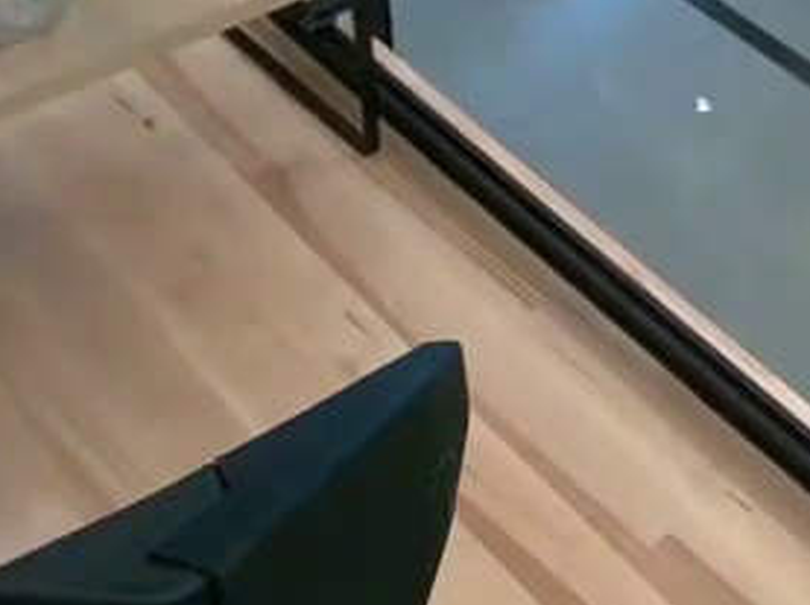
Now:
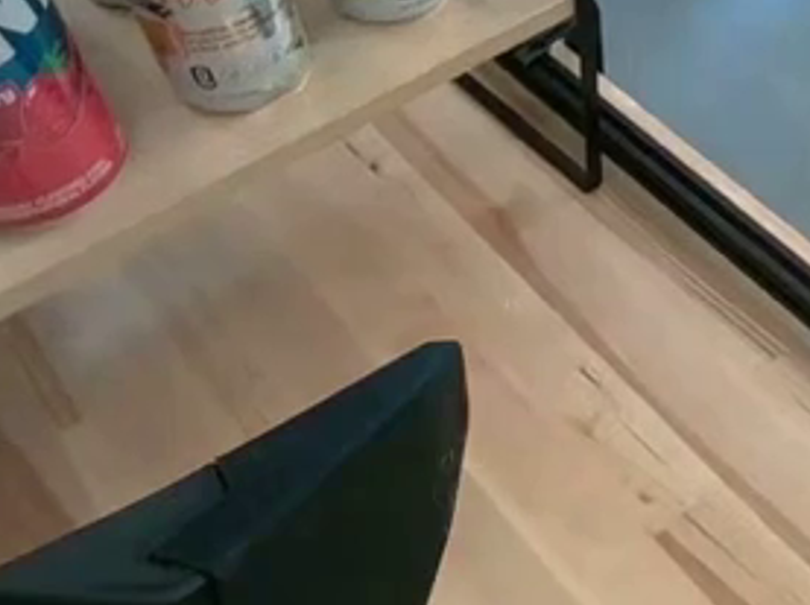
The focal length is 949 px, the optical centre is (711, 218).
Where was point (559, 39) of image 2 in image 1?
[345, 10]
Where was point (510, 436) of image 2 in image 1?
[273, 377]
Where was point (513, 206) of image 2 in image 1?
[291, 166]
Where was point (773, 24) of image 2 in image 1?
[593, 28]
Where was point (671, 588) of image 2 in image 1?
hidden
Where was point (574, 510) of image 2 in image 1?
hidden
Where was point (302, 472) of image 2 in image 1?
on the gripper
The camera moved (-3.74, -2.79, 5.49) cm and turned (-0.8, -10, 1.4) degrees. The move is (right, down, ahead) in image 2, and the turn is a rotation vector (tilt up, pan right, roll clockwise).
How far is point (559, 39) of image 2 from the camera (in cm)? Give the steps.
Match in image 1: (345, 10)
Lens distortion: small
Without the rotation = (345, 10) rotated by (0.8, 10, -1.4) degrees = (519, 13)
Shift in x = 519 - 559 = -40 px
Pixels from centre = 519 - 711 = -192 px
Depth = (focal length * move right - pixels from centre * move ahead) / shift = (949 * (-3.74) - (-192) * 5.49) / (-40) = (-3549.26 - (-1054.08)) / (-40) = -2495.18 / (-40) = 62.4 cm
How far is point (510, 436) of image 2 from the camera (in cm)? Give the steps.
Match in image 1: (273, 377)
Lens distortion: small
Without the rotation = (273, 377) rotated by (0.8, 10, -1.4) degrees = (465, 362)
Shift in y = 362 - 436 = -74 px
Pixels from centre = 362 - 218 = 144 px
Depth = (focal length * move down - pixels from centre * move ahead) / shift = (949 * (-2.79) - 144 * 5.49) / (-74) = (-2647.71 - 790.56) / (-74) = -3438.27 / (-74) = 46.5 cm
